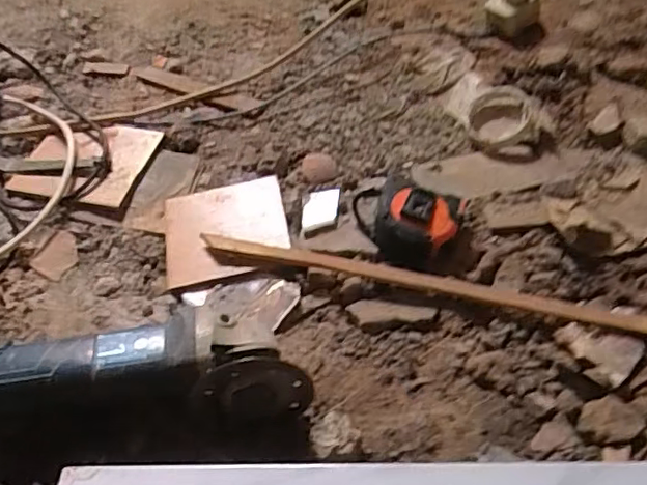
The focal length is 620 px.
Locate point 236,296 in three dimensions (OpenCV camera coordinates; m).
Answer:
(-0.087, 0.055, 0.617)

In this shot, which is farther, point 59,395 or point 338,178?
point 338,178

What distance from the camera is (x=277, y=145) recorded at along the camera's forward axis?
0.760 meters

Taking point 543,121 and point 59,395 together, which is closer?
point 59,395

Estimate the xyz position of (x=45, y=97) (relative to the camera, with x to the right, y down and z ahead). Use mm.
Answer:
(-387, -201, 857)

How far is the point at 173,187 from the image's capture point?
2.356 feet

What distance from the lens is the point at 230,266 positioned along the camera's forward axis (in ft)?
2.076

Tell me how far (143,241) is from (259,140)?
0.201m

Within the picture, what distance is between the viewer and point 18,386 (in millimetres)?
492

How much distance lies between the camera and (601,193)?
695mm

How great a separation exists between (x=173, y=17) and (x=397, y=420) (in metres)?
0.741

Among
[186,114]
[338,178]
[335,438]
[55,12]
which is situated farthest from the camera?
[55,12]

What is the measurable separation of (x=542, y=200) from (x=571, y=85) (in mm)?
241

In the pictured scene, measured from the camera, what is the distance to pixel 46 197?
2.347ft

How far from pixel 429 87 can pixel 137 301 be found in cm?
47.4

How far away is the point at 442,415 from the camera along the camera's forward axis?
531mm

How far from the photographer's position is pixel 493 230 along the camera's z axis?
668 millimetres

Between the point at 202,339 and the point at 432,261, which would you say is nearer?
the point at 202,339

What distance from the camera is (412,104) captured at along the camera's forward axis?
81.6cm

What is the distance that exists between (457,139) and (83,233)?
45.8 cm

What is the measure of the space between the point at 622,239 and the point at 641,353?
0.133 m

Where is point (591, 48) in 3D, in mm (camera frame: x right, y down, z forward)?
(389, -282, 894)

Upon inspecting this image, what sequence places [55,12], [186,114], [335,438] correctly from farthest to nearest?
[55,12] → [186,114] → [335,438]
